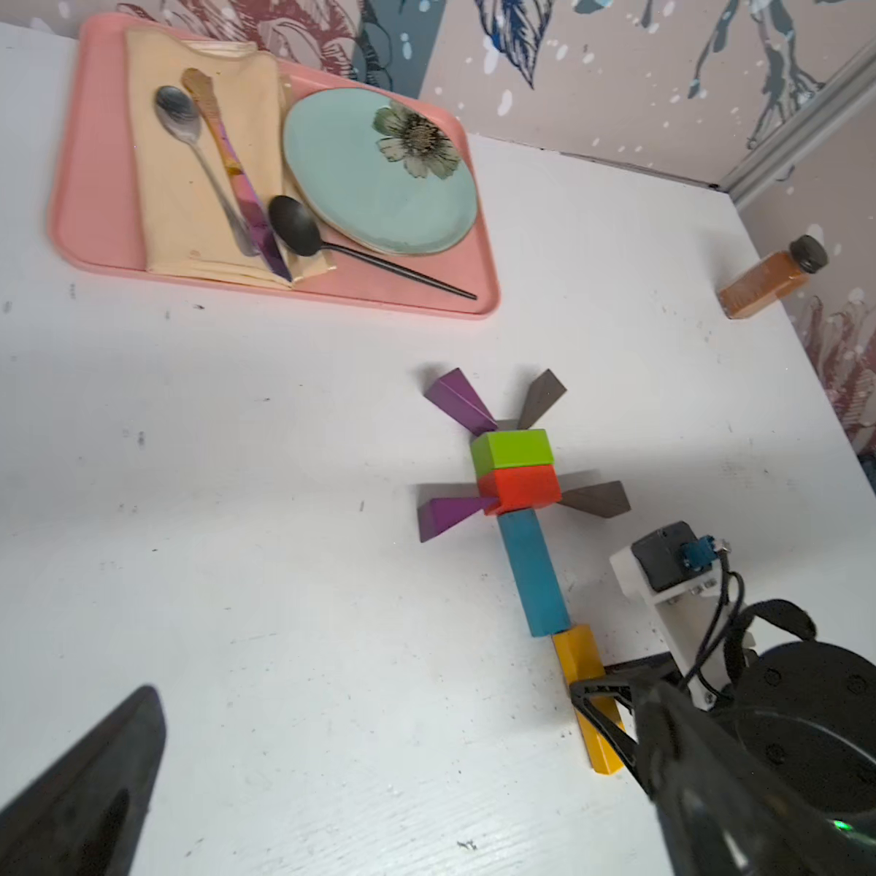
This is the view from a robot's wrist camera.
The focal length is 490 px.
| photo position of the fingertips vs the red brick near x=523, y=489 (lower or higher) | lower |
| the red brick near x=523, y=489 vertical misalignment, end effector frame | 13.2 cm down |
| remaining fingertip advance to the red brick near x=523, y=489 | 27.0 cm |
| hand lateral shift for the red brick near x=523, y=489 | 10.0 cm right |
